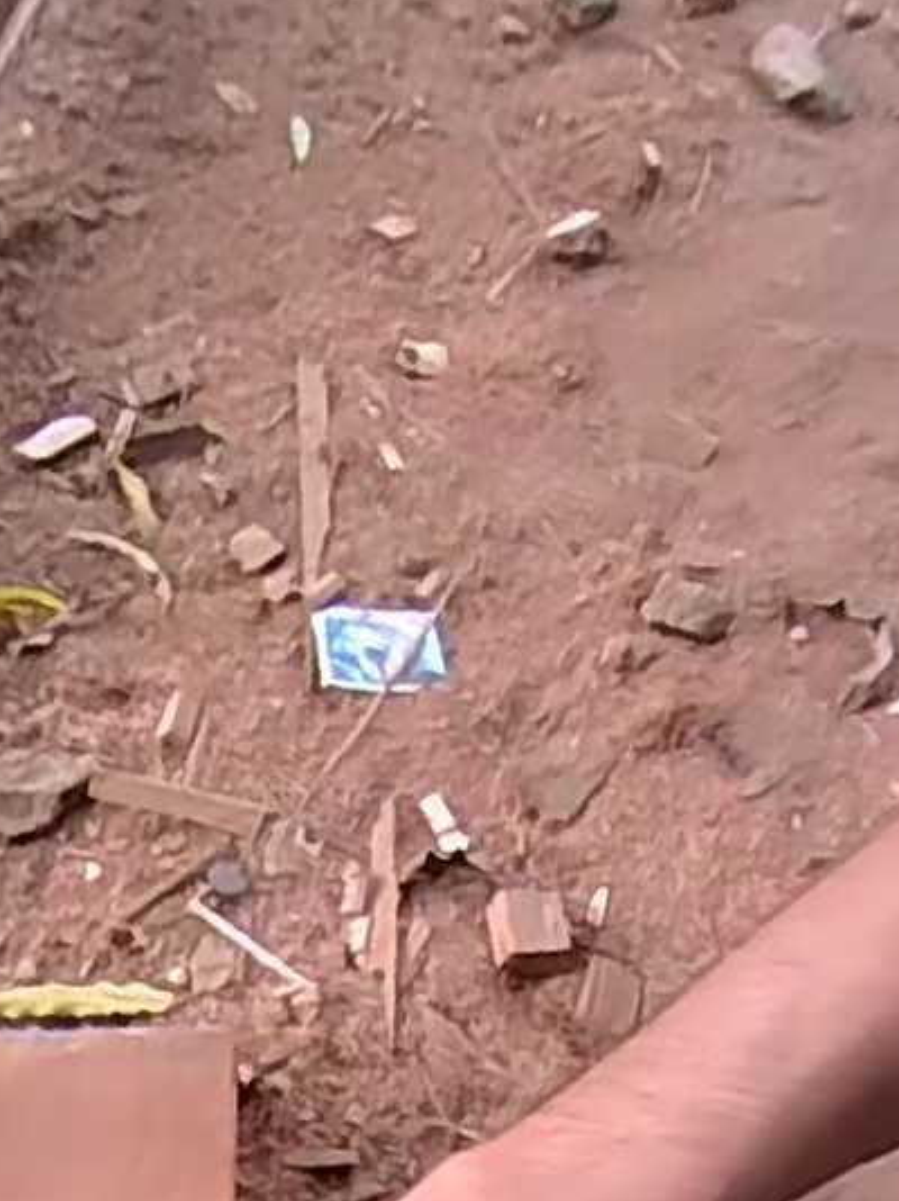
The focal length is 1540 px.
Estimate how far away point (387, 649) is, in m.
0.82
